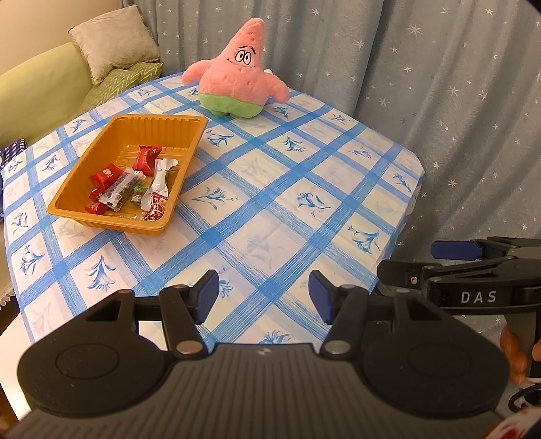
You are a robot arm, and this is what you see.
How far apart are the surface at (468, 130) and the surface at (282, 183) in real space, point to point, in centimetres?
approx. 52.7 centimetres
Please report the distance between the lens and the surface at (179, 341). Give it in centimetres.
approx. 6.2 centimetres
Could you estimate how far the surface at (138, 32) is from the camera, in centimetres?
approx. 99.7 centimetres
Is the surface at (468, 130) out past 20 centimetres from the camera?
yes
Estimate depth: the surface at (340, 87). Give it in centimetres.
approx. 62.8 centimetres
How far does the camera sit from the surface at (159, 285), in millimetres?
approx. 306 millimetres
